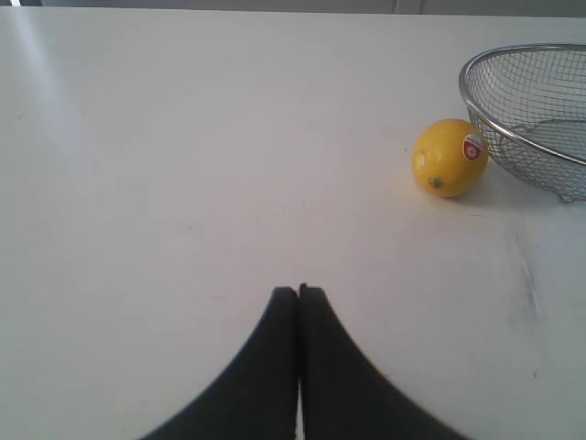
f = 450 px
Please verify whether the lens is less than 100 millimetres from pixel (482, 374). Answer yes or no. no
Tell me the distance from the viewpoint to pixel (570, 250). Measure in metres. It's 0.324 metres away.
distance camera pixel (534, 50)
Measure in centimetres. The depth is 42.9 centimetres.
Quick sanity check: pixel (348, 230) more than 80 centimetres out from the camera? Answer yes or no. no
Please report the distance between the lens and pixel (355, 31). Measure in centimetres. Somewhere near 61.1 centimetres.
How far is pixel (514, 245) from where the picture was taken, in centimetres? 32.6 centimetres from the camera.
